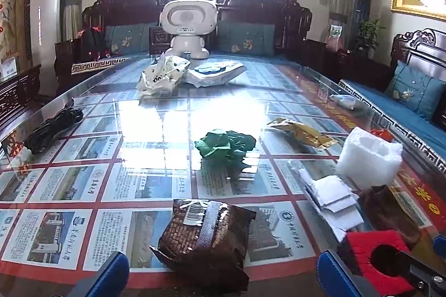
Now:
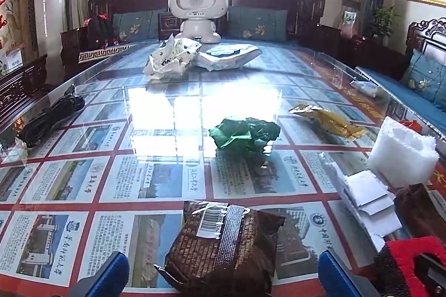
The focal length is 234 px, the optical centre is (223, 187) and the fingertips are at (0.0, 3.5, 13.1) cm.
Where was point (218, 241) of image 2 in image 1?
[200, 227]
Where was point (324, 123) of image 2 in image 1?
[298, 134]
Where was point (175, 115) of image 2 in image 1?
[164, 128]
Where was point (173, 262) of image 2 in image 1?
[165, 243]
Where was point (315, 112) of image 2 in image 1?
[290, 126]
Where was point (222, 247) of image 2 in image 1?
[203, 231]
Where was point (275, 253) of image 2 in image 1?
[247, 240]
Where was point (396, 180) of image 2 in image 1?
[363, 183]
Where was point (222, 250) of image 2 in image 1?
[203, 233]
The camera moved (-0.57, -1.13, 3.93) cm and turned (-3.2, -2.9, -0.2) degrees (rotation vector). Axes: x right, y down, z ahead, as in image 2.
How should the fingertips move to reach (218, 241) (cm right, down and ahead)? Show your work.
Same point in image 1: (200, 227)
Lens distortion: small
Corrected for the turn = (200, 227) rotated by (3.2, 2.9, 0.2) degrees = (212, 213)
Shift in y = 213 - 241 = -28 px
Pixels from centre = 213 - 187 = 26 px
Depth = (focal length × move down - pixels from centre × move ahead) / shift = (234 × (-1.13) - 26 × 3.93) / (-28) = (-264.42 - 102.18) / (-28) = -366.6 / (-28) = 13.1 cm
Right of the camera = (x - centre x) × depth / focal length = (218 - 223) × 13.1 / 234 = -0.3 cm
Down from the camera = (y - centre y) × depth / focal length = (241 - 187) × 13.1 / 234 = 3.0 cm
Offset = (right, down, depth) - fingertips = (-0.3, 3.0, 13.1) - (0.0, 3.5, 13.1) = (-0.3, -0.5, 0.0) cm
Between the fingers? yes
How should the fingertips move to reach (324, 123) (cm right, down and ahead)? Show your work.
Same point in image 1: (298, 134)
Lens distortion: too large to triangulate
Depth ≈ 29.0 cm
Right of the camera ≈ 13.7 cm
Down from the camera ≈ -8.8 cm
Offset = (right, down, depth) - fingertips = (13.7, -8.8, 29.0) - (0.0, 3.5, 13.1) = (13.7, -12.3, 15.9) cm
Between the fingers? no
